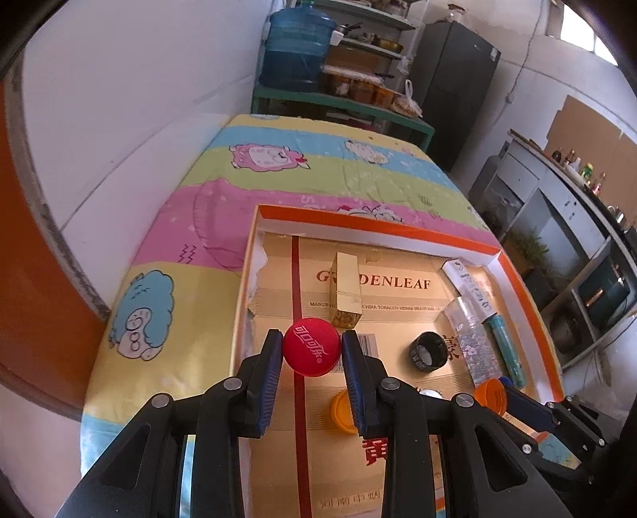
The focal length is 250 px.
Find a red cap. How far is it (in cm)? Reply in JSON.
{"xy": [313, 342], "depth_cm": 11.6}
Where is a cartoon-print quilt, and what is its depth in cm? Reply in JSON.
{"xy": [169, 331], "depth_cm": 14.4}
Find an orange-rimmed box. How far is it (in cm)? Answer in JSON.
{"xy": [299, 463], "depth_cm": 10.9}
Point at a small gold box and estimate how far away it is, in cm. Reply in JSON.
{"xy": [346, 303], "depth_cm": 16.2}
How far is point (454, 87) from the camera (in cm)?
134.1
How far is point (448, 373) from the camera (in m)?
0.161
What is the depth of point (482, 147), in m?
1.638
